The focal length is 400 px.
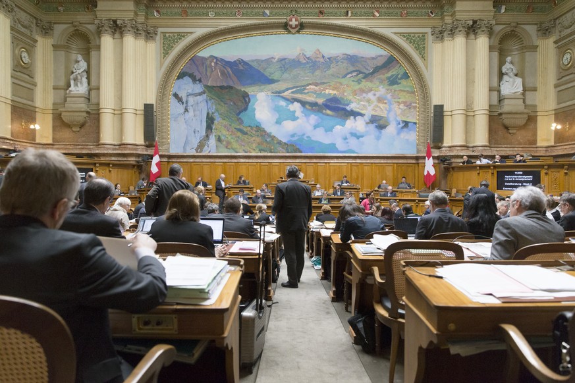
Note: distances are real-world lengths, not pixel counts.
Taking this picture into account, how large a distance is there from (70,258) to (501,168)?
1321cm

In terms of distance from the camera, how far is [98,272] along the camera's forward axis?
126 centimetres

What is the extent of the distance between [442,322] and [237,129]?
14.7 meters

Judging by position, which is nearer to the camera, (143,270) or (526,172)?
(143,270)

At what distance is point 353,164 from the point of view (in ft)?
51.4

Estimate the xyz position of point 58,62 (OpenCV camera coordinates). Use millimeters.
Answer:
(-8692, -4908, 15172)

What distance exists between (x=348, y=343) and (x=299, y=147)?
41.3 ft

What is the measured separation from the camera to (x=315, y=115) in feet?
51.4

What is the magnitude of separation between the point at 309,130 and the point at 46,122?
32.9ft

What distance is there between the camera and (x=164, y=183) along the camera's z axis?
518 centimetres

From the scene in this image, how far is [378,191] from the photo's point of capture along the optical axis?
13.9 m

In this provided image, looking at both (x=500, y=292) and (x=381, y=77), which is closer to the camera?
(x=500, y=292)

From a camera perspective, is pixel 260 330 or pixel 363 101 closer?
pixel 260 330

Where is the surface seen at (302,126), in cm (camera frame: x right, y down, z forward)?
(60, -255, 1574)

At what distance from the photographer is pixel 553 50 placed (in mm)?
14547

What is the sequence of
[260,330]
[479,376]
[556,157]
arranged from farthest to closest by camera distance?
[556,157] > [260,330] > [479,376]

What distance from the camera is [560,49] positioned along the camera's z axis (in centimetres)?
1420

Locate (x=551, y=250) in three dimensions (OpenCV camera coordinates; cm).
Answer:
(154, 34, 233)

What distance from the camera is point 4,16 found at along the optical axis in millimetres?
12859

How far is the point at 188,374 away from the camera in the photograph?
7.18 ft

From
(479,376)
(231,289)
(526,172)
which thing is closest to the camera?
(231,289)

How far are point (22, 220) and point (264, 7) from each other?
1585 cm

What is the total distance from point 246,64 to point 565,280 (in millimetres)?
15368
